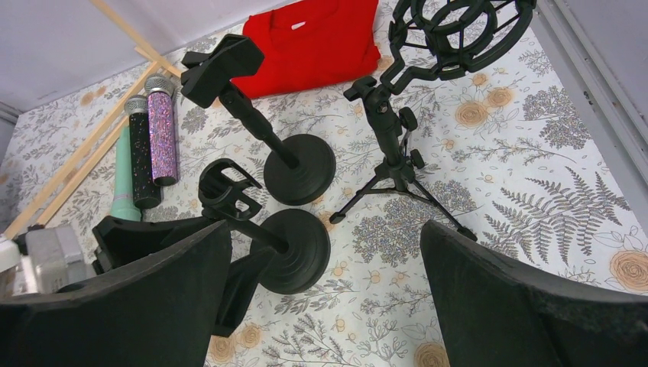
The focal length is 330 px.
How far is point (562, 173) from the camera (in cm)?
37.0
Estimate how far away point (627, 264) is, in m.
0.320
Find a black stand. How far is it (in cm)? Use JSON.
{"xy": [300, 164], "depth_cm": 46.7}
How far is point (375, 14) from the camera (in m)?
0.547
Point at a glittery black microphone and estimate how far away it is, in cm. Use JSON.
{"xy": [147, 191], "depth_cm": 53.2}
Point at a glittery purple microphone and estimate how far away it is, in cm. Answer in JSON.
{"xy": [158, 86], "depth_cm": 61.6}
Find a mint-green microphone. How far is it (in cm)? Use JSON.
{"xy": [124, 210], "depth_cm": 52.4}
